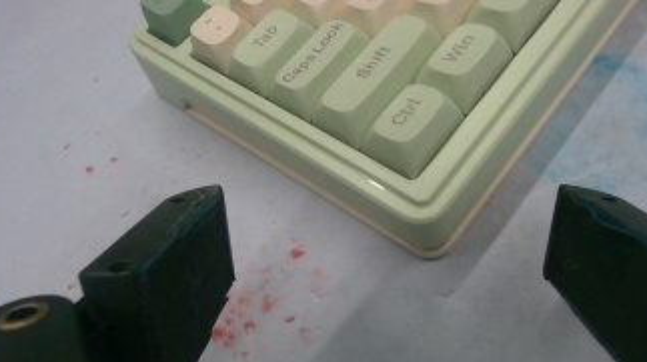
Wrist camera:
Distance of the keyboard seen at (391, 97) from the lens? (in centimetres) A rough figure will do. 12 centimetres
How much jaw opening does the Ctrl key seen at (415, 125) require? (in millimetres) 22 millimetres
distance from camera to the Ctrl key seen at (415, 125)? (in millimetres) 107 millimetres
